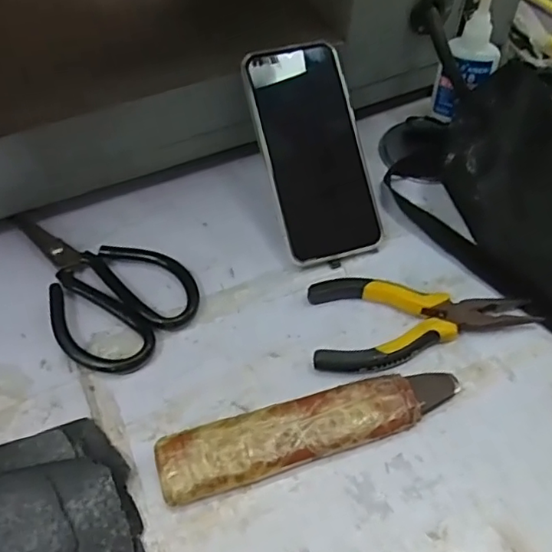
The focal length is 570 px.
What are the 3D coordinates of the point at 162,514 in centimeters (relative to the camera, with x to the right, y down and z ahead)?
(-6.5, 13.7, 32.7)

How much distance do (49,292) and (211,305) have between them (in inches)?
4.58

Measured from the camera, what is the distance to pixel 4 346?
0.394 metres

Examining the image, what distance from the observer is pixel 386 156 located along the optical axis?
1.662 feet

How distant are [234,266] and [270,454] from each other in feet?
0.509

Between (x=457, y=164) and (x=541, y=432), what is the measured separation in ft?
0.662

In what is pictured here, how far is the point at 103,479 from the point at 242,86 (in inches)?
11.48

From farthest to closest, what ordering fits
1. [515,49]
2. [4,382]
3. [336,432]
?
[515,49], [4,382], [336,432]

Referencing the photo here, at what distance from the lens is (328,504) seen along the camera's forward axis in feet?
1.081

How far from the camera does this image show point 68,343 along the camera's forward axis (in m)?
0.389

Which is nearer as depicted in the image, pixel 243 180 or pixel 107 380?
pixel 107 380

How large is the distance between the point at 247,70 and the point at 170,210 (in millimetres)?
127

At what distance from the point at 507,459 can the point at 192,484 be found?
18.9 centimetres

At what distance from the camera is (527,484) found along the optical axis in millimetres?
335

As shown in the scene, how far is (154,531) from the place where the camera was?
1.053 feet

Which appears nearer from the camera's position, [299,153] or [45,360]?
[45,360]

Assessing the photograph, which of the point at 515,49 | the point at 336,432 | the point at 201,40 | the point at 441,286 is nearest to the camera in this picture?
the point at 336,432

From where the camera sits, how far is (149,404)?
0.369 m

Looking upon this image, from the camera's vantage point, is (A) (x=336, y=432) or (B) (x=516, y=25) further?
(B) (x=516, y=25)

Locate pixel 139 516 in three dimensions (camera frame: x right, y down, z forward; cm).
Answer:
(-7.8, 13.7, 32.6)

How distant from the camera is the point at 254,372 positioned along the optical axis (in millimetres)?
383

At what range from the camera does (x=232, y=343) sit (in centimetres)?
39.8

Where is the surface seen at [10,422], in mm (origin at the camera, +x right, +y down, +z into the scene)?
(-168, 93, 361)
